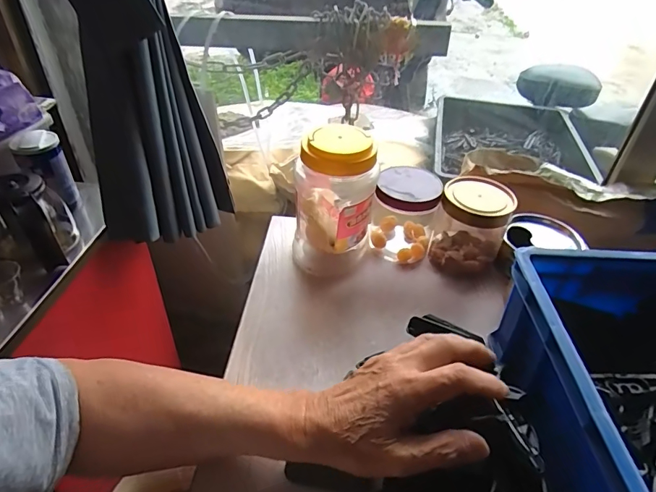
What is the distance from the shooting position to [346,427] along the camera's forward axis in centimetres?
32.0

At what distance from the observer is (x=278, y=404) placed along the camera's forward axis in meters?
0.35

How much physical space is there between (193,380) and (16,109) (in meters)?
0.50

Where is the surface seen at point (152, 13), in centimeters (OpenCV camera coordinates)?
(-20.8, -27.7, 51.9)

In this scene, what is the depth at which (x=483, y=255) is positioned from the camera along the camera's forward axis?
0.57m

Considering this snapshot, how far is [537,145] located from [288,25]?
3.109 feet

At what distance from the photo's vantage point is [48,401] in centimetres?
30.8

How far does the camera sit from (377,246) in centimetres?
59.7

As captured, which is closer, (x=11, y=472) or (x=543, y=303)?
(x=11, y=472)

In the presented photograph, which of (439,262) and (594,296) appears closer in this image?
(594,296)

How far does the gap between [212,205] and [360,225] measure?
355 mm

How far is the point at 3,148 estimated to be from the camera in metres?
0.63

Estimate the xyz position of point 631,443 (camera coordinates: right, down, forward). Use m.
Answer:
(0.252, 0.164, 0.363)

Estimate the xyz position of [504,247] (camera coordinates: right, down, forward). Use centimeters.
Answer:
(22.5, 0.1, 55.6)

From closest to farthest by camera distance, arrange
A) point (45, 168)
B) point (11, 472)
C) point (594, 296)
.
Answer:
point (11, 472)
point (594, 296)
point (45, 168)

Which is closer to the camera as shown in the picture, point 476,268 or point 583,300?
point 583,300

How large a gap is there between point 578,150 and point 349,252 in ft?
3.75

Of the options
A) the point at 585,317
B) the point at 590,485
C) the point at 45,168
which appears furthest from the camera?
the point at 45,168

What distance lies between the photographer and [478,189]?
1.782 ft

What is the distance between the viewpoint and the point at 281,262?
57.3 cm

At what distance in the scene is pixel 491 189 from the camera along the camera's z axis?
21.37 inches

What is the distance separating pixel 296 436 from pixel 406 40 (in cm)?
76.3

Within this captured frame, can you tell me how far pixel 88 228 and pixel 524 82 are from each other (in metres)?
1.58
